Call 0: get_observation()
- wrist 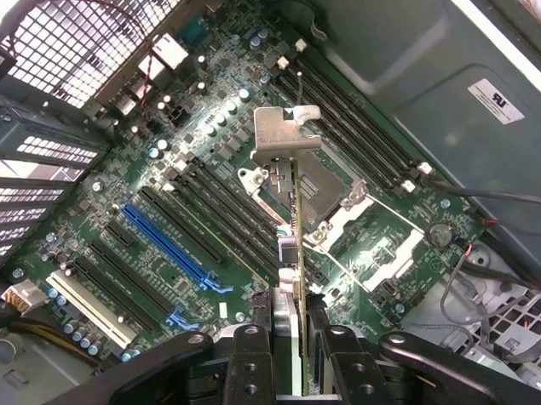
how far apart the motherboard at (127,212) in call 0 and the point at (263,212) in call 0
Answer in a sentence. My estimate is 113 mm.
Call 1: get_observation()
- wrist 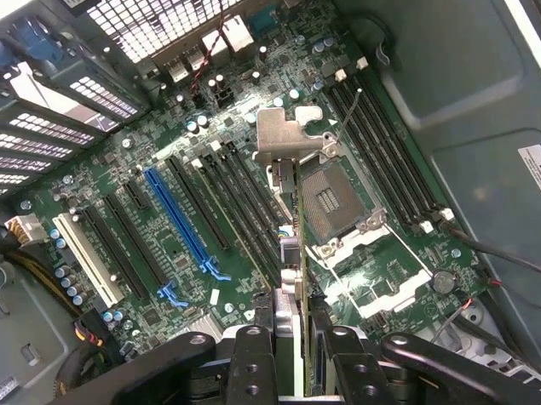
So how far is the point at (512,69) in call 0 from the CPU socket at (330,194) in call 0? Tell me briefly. Just about 158 mm.
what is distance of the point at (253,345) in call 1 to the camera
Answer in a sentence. The camera is 99 mm from the point at (253,345) in call 1.
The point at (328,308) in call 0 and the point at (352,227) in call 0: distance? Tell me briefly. About 73 mm.
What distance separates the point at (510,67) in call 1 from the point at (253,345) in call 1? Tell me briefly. Estimated: 178 mm.
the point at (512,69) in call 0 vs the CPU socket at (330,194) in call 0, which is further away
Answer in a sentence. That would be the CPU socket at (330,194) in call 0.
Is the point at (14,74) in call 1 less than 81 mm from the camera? no
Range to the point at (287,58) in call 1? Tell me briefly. Roughly 284 mm from the viewpoint.
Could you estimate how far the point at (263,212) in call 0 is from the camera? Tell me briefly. Somewhere near 285 mm.
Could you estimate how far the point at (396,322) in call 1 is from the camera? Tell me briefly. About 292 mm from the camera.
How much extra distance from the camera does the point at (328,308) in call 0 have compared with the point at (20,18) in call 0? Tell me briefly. 145 mm behind.
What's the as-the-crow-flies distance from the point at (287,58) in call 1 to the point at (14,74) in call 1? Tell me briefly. Looks like 192 mm.
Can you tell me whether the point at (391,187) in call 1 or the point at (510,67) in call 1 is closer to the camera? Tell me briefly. Should be the point at (510,67) in call 1.
